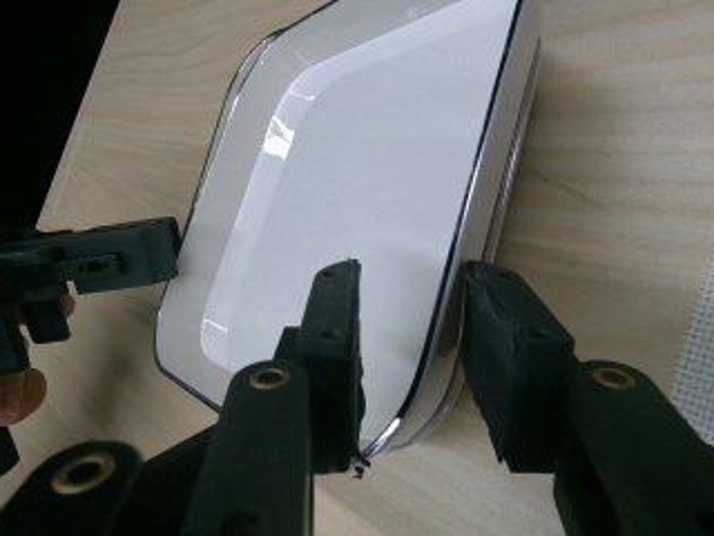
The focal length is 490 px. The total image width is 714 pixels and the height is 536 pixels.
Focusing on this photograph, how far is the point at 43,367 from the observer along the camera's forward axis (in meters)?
0.359

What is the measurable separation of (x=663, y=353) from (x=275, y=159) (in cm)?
16.8

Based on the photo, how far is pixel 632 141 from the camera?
5.30 inches

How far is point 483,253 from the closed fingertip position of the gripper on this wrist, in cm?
2.2

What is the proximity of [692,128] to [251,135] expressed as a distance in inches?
6.69

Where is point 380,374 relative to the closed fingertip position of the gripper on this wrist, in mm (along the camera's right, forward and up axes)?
(-4, 41, -25)

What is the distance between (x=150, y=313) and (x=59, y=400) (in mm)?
114

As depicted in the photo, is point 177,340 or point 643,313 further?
point 177,340

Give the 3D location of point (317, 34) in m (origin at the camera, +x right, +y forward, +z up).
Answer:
(-0.017, 0.209, 0.101)

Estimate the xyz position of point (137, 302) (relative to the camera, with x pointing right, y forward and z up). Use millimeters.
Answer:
(-132, 294, -21)

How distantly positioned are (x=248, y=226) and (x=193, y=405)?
92 mm

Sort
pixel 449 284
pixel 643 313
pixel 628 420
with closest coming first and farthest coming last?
pixel 628 420, pixel 449 284, pixel 643 313

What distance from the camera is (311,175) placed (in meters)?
0.206

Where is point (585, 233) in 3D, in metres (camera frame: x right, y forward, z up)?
(0.066, 0.137, 0.010)

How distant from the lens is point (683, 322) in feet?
0.382

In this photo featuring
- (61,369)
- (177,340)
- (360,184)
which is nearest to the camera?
(360,184)

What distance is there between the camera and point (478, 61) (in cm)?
16.0

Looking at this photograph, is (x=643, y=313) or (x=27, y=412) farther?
(x=27, y=412)

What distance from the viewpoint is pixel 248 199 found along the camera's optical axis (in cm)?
22.2

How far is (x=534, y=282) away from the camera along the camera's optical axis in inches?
5.64

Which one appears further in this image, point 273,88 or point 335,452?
point 273,88

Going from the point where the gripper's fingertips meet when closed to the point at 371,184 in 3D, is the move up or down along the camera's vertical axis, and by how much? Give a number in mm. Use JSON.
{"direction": "up", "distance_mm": 40}

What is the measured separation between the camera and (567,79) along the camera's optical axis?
0.152 m

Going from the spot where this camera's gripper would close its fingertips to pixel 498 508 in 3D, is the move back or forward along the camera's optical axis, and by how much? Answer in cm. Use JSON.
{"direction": "forward", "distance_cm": 2.2}

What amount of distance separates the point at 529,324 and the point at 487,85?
0.343ft

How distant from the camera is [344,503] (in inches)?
6.57

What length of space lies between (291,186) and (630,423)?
6.80 inches
